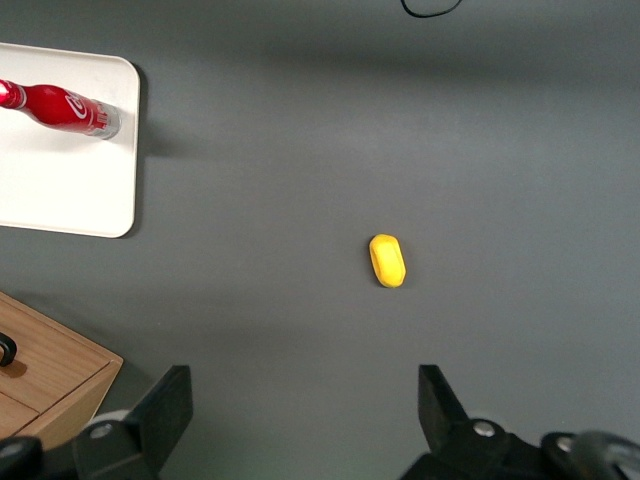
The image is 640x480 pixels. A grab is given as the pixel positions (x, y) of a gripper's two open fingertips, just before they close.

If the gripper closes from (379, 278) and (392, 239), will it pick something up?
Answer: No

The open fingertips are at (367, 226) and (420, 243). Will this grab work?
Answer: No

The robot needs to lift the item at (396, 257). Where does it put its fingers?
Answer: [[365, 264], [406, 253]]

